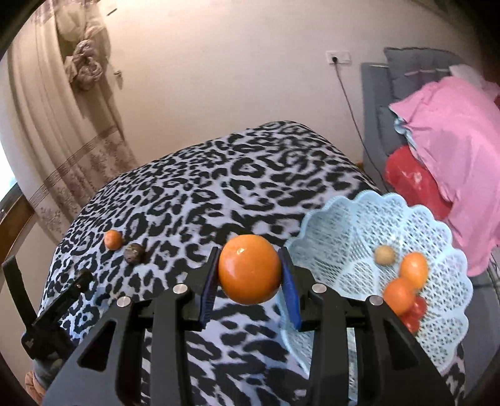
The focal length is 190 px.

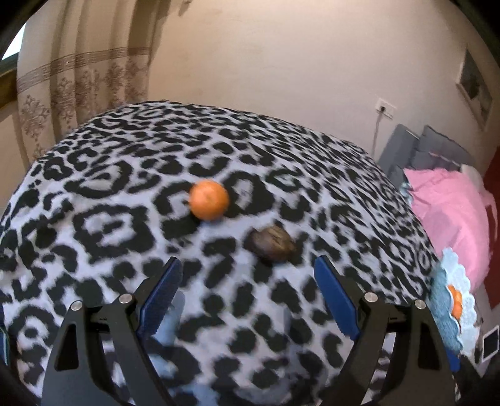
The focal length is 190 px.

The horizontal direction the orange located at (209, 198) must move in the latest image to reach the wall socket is right.
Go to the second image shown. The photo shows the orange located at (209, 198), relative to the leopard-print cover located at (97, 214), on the right.
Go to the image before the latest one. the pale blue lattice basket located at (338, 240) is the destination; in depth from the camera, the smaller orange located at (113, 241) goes closer
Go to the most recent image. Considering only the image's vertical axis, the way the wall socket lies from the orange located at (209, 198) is up.
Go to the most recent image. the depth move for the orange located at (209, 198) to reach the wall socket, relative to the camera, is farther
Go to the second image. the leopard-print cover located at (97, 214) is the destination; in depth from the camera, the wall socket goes closer
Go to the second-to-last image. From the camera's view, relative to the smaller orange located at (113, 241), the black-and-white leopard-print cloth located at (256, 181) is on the right.
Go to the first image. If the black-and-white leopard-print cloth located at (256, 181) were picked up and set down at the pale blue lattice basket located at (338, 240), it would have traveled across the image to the right.
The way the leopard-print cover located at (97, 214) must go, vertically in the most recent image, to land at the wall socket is up.
